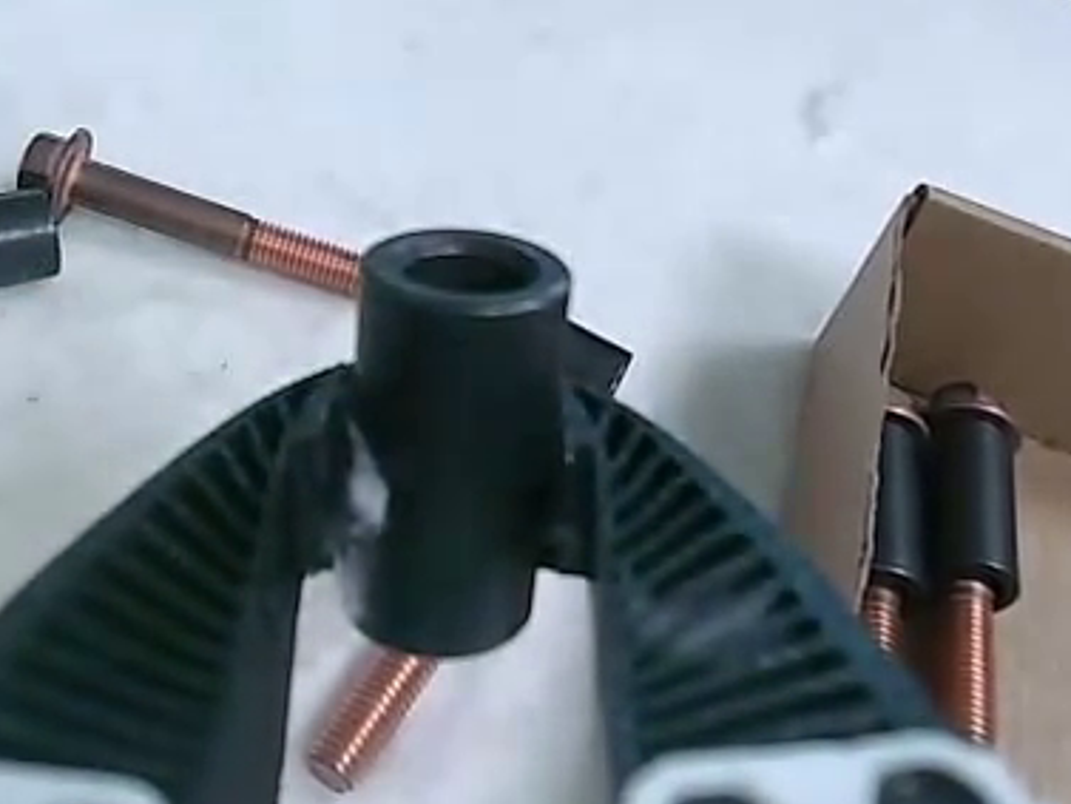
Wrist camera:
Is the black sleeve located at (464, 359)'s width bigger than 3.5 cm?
no
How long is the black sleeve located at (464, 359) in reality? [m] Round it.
roughly 0.04 m
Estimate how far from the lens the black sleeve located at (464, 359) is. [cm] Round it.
roughly 12 cm
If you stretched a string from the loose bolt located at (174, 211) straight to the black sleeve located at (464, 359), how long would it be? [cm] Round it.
roughly 16 cm
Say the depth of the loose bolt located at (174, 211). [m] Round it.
roughly 0.26 m
